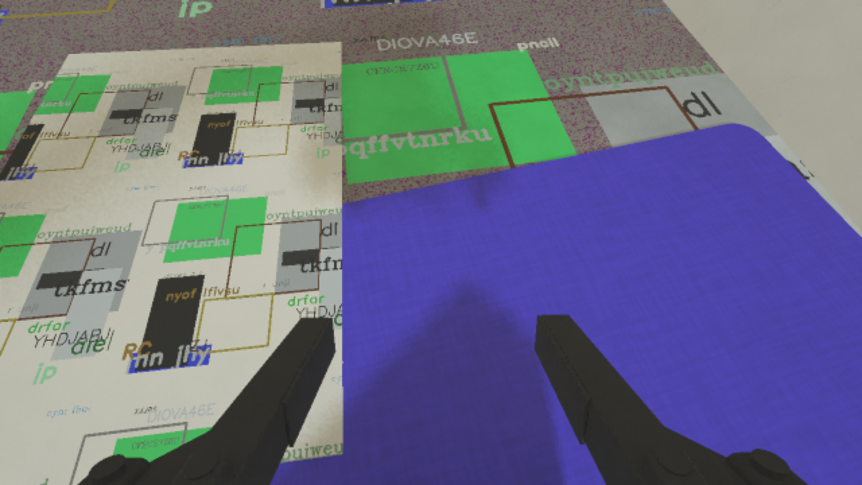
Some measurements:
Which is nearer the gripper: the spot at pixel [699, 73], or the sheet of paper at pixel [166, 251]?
sheet of paper
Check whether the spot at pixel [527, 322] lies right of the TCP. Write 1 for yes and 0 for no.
1
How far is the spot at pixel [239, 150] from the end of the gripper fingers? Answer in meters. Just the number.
0.201
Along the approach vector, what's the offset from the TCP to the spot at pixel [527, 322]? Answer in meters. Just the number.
0.069
